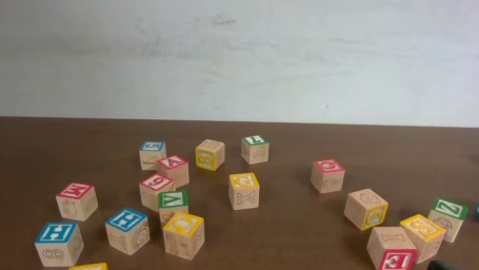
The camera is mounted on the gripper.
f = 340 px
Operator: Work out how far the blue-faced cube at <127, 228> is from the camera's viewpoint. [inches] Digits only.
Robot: 12.8
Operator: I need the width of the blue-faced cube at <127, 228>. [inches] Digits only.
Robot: 1.8
